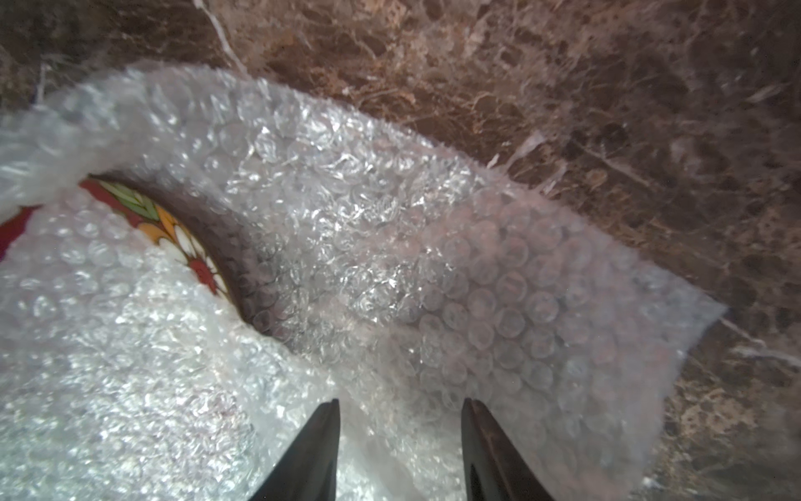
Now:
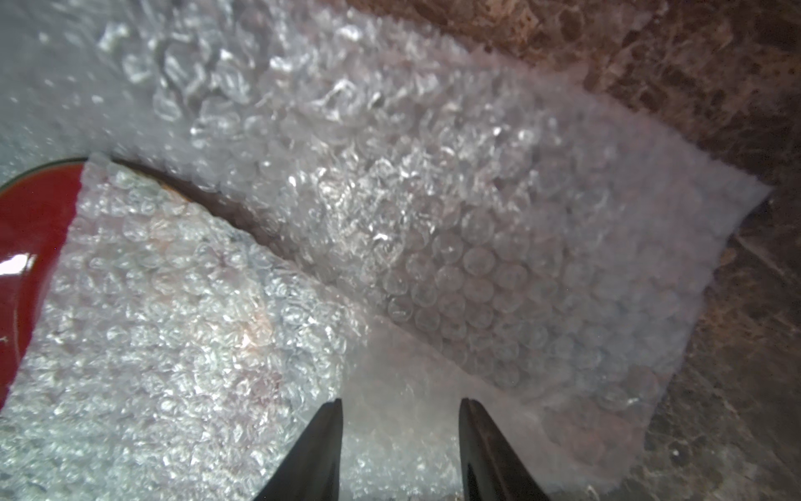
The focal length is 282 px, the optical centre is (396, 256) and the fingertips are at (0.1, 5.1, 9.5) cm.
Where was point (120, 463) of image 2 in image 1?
[66, 476]
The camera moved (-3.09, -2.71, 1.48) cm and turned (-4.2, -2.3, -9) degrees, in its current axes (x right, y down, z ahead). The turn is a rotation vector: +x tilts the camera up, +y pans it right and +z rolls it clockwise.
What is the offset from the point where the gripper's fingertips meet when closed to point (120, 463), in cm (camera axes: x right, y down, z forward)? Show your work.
Match in image 1: (66, 476)
Lens distortion: small
Corrected for the turn = (66, 476) rotated by (4.2, 2.3, 9) degrees = (79, 388)
Shift in y = 388 - 463 = -75 px
Pixels from centre = 388 - 256 = 132 px
Depth = (focal length * move down - pixels from centre * move ahead) / shift = (282 * (-2.71) - 132 * 1.48) / (-75) = (-764.22 - 195.36) / (-75) = -959.58 / (-75) = 12.8 cm
Right of the camera: about -12.6 cm
Down from the camera: about 8.8 cm
From the fingertips = (right, down, depth) - fingertips = (-12.6, 8.8, 12.8) - (0.1, 5.1, 9.5) = (-12.7, 3.7, 3.3) cm
Between the fingers? no
